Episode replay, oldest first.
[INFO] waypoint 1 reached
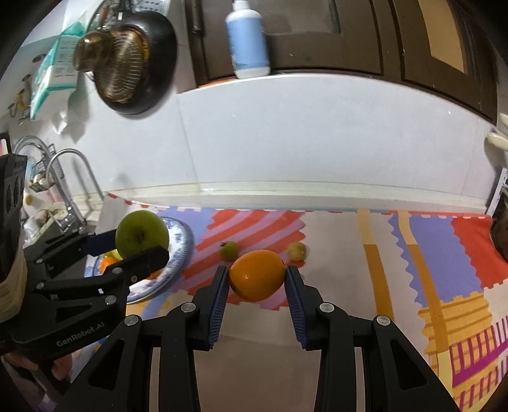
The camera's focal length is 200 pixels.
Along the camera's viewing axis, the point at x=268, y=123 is twenty-nine centimetres out.
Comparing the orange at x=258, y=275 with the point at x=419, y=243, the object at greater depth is the point at x=419, y=243.
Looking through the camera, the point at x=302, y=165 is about thirty-two centimetres away.
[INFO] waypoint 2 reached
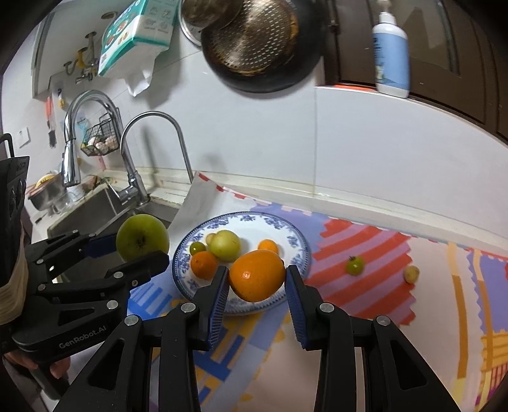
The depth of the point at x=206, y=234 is thirty-six centimetres.
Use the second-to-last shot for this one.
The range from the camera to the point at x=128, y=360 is four centimetres.
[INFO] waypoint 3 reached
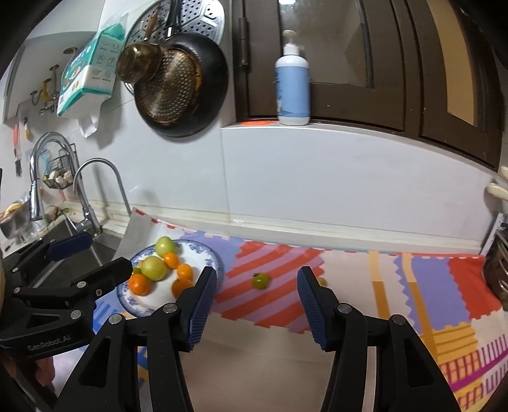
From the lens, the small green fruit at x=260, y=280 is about thirty-one centimetres away.
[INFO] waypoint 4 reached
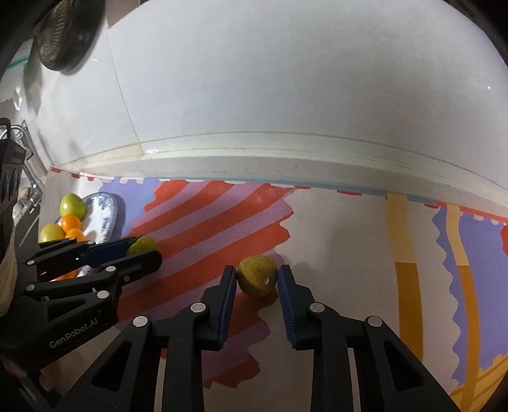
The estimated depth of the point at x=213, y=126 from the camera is nineteen centimetres.
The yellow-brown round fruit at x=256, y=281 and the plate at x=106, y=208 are twenty-four centimetres apart.
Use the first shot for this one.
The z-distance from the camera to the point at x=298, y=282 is nine centimetres.
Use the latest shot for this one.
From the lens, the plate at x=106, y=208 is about twenty-two centimetres away.
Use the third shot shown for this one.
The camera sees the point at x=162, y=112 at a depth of thirty centimetres.
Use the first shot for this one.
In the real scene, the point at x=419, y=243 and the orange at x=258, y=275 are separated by thirty-two centimetres, point to point.
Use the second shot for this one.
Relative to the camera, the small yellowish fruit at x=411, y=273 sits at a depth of twenty-two centimetres.
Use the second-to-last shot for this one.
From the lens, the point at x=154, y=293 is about thirty-one centimetres away.
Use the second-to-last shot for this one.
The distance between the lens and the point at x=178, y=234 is forty-five centimetres.
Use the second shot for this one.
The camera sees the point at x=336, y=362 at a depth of four centimetres.
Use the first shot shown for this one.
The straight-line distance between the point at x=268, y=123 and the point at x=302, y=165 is nine centimetres.
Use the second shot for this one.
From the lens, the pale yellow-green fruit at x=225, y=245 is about twenty-nine centimetres away.
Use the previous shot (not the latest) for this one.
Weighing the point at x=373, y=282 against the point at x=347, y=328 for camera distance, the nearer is the point at x=347, y=328.
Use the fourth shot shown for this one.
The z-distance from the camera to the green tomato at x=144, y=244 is fourteen centimetres.
